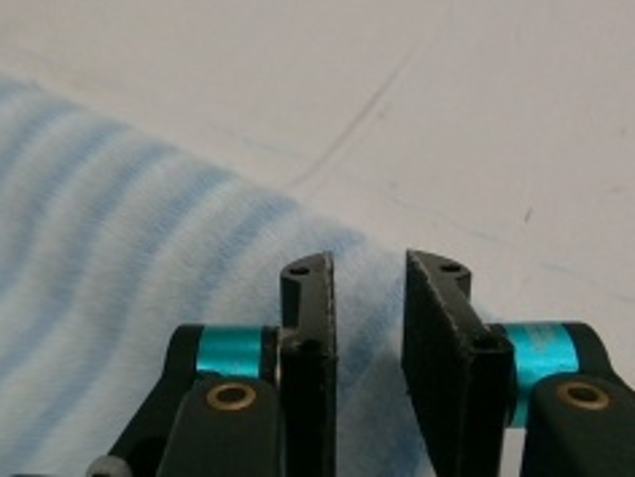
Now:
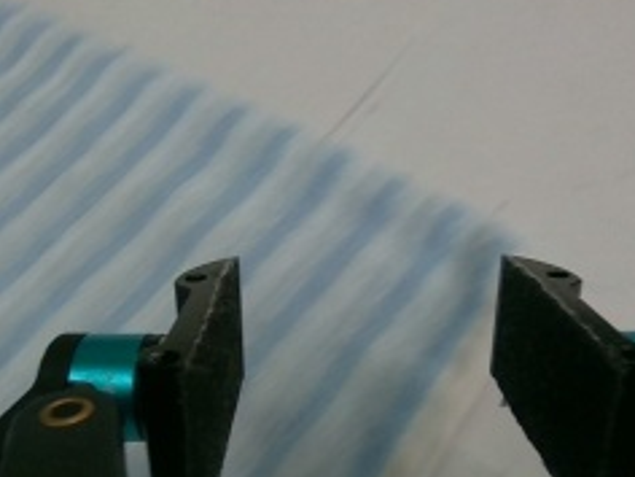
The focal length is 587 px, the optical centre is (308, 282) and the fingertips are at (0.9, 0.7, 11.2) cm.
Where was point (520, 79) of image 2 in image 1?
[534, 81]
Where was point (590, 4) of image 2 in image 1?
[598, 1]
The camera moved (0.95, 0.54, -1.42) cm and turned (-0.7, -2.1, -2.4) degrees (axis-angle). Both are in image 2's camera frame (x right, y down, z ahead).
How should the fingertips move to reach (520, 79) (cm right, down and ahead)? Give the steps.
Match in image 1: (534, 81)
Lens distortion: small
With the camera's turn undone = (534, 81) rotated by (0.7, 2.1, 2.4) degrees = (569, 80)
Shift in x = 569 - 520 = 49 px
Pixels from centre = 569 - 308 = 261 px
Depth = (focal length * move right - pixels from centre * move ahead) / shift = (587 * 0.95 - 261 * (-1.42)) / 49 = (557.65 - (-370.62)) / 49 = 928.27 / 49 = 18.9 cm
Right of the camera = (x - centre x) * depth / focal length = (520 - 308) * 18.9 / 587 = 6.8 cm
Down from the camera = (y - centre y) * depth / focal length = (79 - 282) * 18.9 / 587 = -6.5 cm
From the fingertips = (right, down, depth) - fingertips = (6.8, -6.5, 18.9) - (0.9, 0.7, 11.2) = (5.9, -7.2, 7.7) cm
Between the fingers? no
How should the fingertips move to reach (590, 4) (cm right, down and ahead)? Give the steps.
Match in image 1: (598, 1)
Lens distortion: small
With the camera's turn undone = (598, 1) rotated by (0.7, 2.1, 2.4) degrees = (639, 0)
Shift in x = 639 - 590 = 49 px
Pixels from centre = 639 - 308 = 331 px
Depth = (focal length * move right - pixels from centre * move ahead) / shift = (587 * 0.95 - 331 * (-1.42)) / 49 = (557.65 - (-470.02)) / 49 = 1027.67 / 49 = 21.0 cm
Right of the camera = (x - centre x) * depth / focal length = (590 - 308) * 21.0 / 587 = 10.1 cm
Down from the camera = (y - centre y) * depth / focal length = (4 - 282) * 21.0 / 587 = -9.9 cm
From the fingertips = (right, down, depth) - fingertips = (10.1, -9.9, 21.0) - (0.9, 0.7, 11.2) = (9.2, -10.6, 9.8) cm
Between the fingers? no
